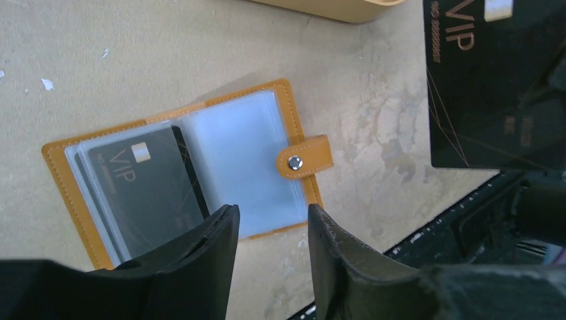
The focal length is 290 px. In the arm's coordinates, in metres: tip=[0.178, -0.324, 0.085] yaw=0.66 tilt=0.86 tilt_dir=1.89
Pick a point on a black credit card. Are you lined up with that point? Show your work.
Black credit card: at (142, 166)
Spot straight below the gripper: (248, 197)
Error right in the image: about -0.065 m
Error up in the image: about 0.022 m
Image right, in the arm's axes = (cos(yaw), sin(yaw)) = (cos(0.66), sin(0.66)) = (0.790, 0.613)
Image up, in the arm's axes = (-sin(yaw), cos(yaw)) = (-0.613, 0.790)
Move = error right * image right + error up * image up = -0.065 * (0.790, 0.613) + 0.022 * (-0.613, 0.790) = (-0.065, -0.022) m
Goal = tip + move = (0.178, -0.324) + (-0.065, -0.022) = (0.113, -0.346) m
Distance to move = sqrt((-0.065)^2 + (-0.022)^2) = 0.069 m
Lined up (within 0.02 m)? 0.069 >= 0.02, so no
